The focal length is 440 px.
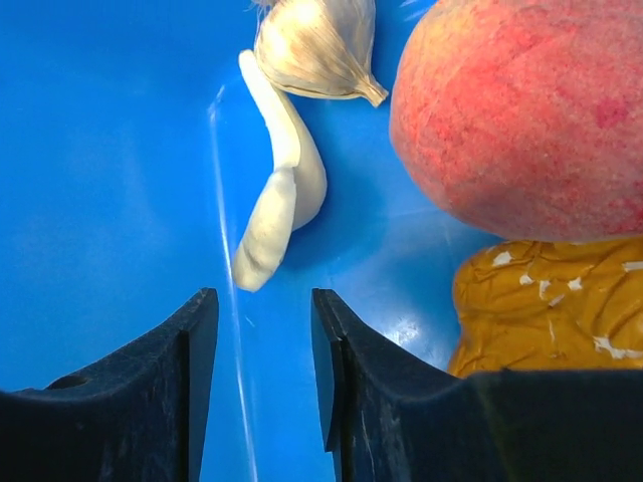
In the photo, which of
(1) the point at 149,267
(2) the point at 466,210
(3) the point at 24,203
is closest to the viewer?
(2) the point at 466,210

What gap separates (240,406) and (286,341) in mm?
50

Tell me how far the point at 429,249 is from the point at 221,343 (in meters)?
0.122

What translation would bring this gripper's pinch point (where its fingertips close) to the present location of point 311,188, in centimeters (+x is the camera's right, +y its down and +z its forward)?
(1.5, -4.1, 3.4)

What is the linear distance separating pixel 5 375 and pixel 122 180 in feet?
0.312

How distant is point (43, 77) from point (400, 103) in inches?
6.10

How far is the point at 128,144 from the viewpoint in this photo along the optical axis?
203 mm

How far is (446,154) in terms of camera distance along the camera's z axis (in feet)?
0.349

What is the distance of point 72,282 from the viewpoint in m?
0.177

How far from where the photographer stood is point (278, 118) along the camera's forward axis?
18.7cm

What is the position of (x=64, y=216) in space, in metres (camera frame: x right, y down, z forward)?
(-0.110, -0.011, 0.177)

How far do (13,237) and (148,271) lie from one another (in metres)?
0.059

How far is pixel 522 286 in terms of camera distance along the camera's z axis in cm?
14.0

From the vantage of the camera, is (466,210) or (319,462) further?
(319,462)

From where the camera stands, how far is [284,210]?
16.1 cm

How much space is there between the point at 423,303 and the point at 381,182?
2.07 inches

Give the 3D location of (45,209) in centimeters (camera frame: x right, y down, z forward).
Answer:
(-11.5, -1.3, 17.2)

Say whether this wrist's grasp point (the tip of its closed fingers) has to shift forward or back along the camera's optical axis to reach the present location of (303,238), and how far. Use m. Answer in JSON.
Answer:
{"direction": "forward", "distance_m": 0.061}

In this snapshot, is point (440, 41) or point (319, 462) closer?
point (440, 41)

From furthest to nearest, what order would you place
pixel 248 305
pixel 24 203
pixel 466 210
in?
pixel 248 305 → pixel 24 203 → pixel 466 210

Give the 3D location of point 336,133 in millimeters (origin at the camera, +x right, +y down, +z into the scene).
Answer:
(6, -48, 196)

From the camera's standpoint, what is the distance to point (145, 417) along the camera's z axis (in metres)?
0.065

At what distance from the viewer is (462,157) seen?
0.104m

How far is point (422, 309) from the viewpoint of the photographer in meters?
0.177

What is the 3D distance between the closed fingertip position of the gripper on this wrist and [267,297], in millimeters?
76

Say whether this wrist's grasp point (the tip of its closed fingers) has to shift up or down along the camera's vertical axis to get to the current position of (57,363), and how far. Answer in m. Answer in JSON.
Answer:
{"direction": "down", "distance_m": 0.031}

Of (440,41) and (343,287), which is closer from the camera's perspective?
(440,41)
